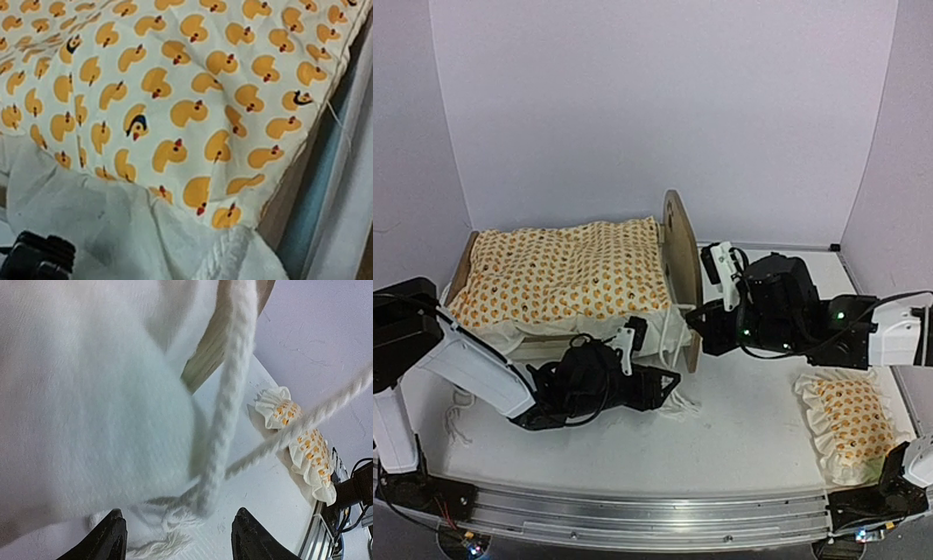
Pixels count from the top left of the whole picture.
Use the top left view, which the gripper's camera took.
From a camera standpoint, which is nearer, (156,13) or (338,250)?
(156,13)

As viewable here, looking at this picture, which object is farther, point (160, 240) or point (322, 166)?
point (322, 166)

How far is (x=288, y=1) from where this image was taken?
0.256 meters

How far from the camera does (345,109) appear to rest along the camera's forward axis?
0.265m

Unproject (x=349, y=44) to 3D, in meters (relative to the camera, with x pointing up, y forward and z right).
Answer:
(0.062, 0.272, 0.104)

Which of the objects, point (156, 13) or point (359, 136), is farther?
point (359, 136)

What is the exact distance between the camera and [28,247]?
0.147 metres

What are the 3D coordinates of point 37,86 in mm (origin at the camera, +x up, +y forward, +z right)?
(32, 251, -86)

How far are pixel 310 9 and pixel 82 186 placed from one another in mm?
173

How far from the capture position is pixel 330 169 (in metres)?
0.248

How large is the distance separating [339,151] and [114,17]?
0.153 m

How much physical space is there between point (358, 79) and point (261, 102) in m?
0.099

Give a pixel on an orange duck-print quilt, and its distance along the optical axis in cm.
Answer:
(144, 50), 23.3 cm

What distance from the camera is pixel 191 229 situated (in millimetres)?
198

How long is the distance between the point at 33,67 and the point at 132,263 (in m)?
0.132

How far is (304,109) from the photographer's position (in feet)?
0.751

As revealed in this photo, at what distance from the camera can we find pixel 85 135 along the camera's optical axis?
0.232 meters

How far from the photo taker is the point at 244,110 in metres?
0.223
